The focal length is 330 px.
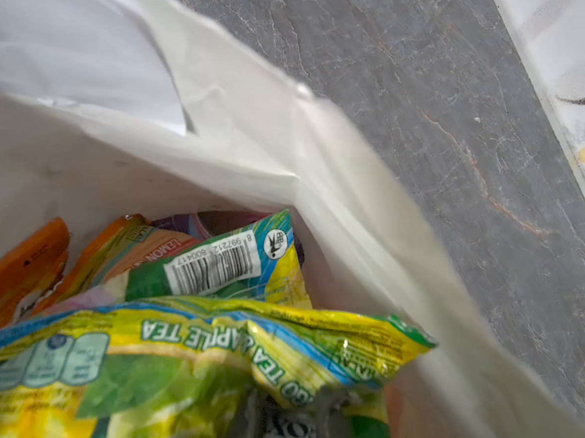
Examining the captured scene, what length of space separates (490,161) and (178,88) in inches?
15.06

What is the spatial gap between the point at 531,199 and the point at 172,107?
40.5 centimetres

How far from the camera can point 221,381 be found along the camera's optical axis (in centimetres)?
7.9

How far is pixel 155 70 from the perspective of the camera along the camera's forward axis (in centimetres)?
7.7

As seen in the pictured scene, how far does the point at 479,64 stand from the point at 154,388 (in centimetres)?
47.1

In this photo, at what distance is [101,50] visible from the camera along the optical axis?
72 millimetres

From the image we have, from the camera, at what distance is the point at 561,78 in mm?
419

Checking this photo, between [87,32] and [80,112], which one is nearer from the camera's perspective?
[87,32]

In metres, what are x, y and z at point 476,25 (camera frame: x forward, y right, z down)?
(0.425, 0.230, -0.228)

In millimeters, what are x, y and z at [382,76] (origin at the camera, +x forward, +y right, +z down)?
(380, 101, -151)

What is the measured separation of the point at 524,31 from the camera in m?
0.45

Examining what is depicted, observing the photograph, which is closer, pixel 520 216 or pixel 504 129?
pixel 520 216

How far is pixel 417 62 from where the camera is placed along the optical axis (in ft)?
1.29

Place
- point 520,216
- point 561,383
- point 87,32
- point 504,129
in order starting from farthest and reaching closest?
1. point 504,129
2. point 520,216
3. point 561,383
4. point 87,32

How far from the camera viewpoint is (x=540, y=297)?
0.34 metres

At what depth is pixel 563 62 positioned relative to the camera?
1.360 feet

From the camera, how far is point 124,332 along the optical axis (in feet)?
0.27

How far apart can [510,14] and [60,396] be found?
599 millimetres

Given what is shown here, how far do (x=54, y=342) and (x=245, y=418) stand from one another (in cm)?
5.0

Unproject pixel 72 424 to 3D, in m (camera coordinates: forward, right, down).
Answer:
(0.070, -0.047, 0.041)

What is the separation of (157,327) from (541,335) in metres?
0.38

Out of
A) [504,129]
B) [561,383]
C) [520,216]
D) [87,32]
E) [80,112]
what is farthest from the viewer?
[504,129]

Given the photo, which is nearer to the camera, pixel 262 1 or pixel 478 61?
pixel 262 1
